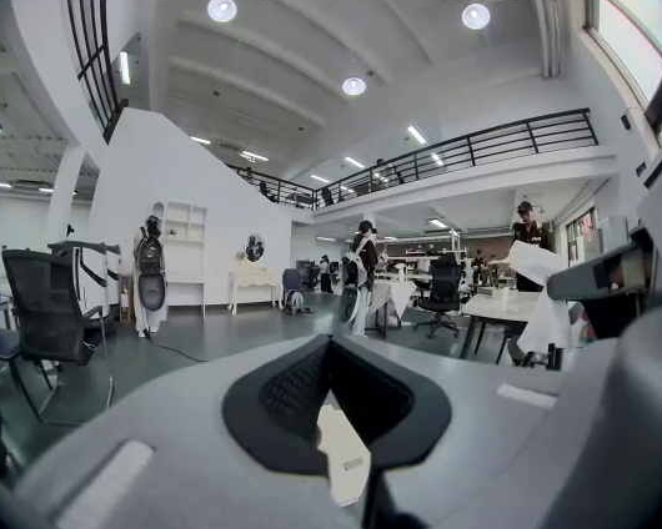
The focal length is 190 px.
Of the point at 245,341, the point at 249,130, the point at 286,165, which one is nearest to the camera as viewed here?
the point at 245,341

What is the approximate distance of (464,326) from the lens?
271.6 centimetres

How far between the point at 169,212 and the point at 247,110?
5087mm

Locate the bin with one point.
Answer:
[341, 465]

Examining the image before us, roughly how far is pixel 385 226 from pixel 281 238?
4.445 meters

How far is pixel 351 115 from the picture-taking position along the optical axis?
5251mm

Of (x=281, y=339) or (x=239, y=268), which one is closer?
(x=281, y=339)

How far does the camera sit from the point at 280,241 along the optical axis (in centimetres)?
423.2

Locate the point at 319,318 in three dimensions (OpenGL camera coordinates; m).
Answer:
(-0.210, -0.977, -3.346)

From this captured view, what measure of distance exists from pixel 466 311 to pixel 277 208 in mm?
4101

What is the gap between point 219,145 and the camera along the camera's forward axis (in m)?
6.329

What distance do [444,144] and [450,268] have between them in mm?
2891

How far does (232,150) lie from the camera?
22.170ft

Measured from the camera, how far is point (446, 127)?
3625 mm

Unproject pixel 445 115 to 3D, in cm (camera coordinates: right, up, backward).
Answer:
(295.8, 372.9, -351.5)

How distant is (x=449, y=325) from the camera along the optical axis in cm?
252.9

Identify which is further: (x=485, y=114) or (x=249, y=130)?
(x=249, y=130)

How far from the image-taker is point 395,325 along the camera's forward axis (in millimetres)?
2974
